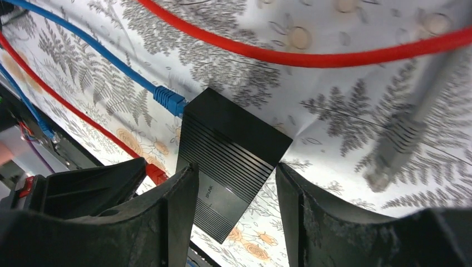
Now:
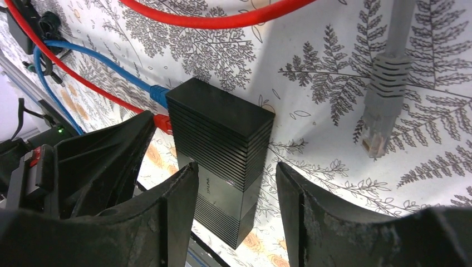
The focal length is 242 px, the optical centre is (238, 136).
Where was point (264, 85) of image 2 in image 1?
[282, 111]
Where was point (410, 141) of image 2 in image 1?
[404, 179]
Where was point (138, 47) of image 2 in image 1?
[136, 39]
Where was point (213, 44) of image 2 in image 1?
[234, 62]
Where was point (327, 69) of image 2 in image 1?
[348, 112]
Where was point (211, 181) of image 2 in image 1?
[214, 189]
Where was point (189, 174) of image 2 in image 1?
on the gripper
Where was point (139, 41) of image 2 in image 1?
[139, 34]
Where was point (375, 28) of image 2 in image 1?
[403, 92]
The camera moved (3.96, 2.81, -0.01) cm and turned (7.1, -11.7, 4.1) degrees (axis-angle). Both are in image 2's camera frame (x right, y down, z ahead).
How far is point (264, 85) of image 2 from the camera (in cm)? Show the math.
In image 1: (282, 111)
Lens distortion: small
Corrected for the turn = (282, 111) rotated by (-7.1, 11.7, -4.1) degrees = (334, 135)
Disparity in x = 334 - 264 = 70 px
Pixels from centre = 334 - 238 = 96 px
Depth = (focal length × move right - pixels from centre × move ahead) / disparity = (242 × 3.96 - 96 × (-0.01)) / 70 = (958.32 - (-0.96)) / 70 = 959.28 / 70 = 13.7 cm
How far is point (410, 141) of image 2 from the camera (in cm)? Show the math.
In image 1: (404, 179)
Lens distortion: small
Corrected for the turn = (404, 179) rotated by (-7.1, 11.7, -4.1) degrees = (502, 206)
Disparity in x = 502 - 410 = 92 px
Pixels from centre = 502 - 238 = 264 px
Depth = (focal length × move right - pixels from centre × move ahead) / disparity = (242 × 3.96 - 264 × (-0.01)) / 92 = (958.32 - (-2.64)) / 92 = 960.96 / 92 = 10.4 cm
